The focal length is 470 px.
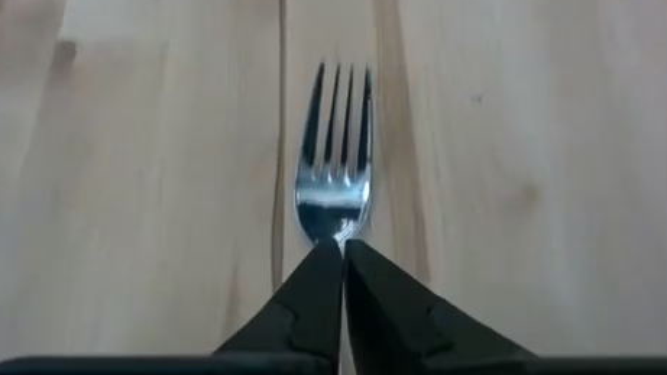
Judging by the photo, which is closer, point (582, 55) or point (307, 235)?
point (307, 235)

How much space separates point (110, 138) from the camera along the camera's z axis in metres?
0.154

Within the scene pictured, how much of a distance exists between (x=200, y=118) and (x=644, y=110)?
15.4 cm

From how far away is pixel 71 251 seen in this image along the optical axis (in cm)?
13.8

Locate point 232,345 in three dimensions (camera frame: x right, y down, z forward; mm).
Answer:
(-13, 20, 60)

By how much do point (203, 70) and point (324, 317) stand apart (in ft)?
0.411

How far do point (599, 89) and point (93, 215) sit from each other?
0.585 ft

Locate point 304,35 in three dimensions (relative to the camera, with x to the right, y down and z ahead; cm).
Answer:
(-1.1, -5.7, 17.5)

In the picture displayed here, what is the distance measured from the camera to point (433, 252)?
0.145 metres

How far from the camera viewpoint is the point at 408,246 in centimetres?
14.5

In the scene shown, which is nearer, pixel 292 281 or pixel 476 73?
pixel 292 281

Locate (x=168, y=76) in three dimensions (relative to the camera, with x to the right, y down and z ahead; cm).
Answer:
(-6.0, -4.0, 16.5)

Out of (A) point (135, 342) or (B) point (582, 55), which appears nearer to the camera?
(A) point (135, 342)

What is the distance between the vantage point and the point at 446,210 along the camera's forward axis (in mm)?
150

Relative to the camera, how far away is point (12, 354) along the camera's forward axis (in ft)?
0.413

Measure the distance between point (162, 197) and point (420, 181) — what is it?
0.083m

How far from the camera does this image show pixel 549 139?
162 millimetres

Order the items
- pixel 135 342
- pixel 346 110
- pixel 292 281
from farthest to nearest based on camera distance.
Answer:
pixel 346 110
pixel 135 342
pixel 292 281

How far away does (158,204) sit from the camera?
14.6cm

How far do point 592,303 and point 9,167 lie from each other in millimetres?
187

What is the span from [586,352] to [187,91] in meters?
0.149

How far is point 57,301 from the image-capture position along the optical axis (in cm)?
13.2

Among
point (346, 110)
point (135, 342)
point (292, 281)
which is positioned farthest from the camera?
point (346, 110)
